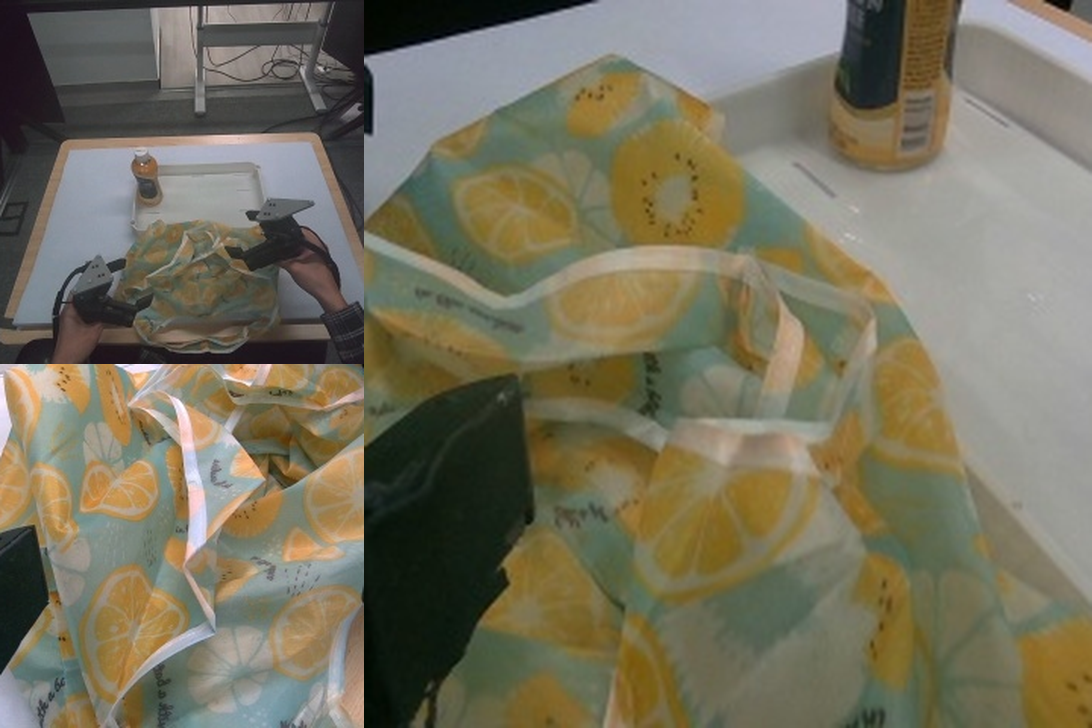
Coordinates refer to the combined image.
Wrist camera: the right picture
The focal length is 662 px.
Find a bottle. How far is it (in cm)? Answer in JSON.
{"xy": [896, 77], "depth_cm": 29.5}
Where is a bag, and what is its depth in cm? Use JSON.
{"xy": [632, 423], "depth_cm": 21.5}
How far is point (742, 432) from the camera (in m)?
0.139
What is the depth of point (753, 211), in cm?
20.5
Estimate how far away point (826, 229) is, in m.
0.307
